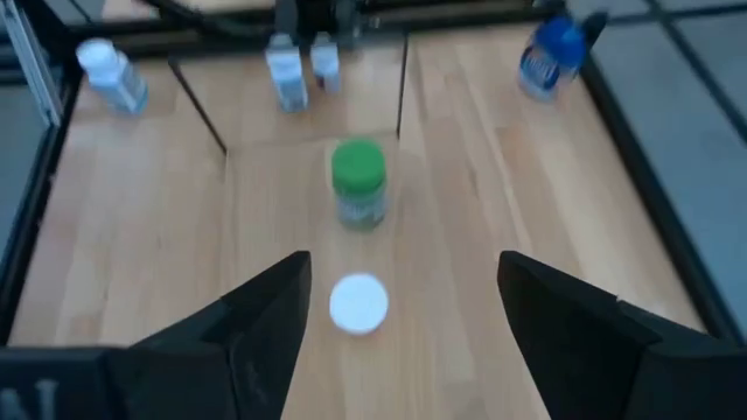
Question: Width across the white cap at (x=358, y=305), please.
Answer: I'd estimate 46mm.

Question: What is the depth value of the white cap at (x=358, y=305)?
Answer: It's about 295mm away.

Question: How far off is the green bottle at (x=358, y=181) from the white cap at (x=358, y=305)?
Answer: Around 98mm.

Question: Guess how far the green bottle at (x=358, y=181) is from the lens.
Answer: Looks like 310mm.

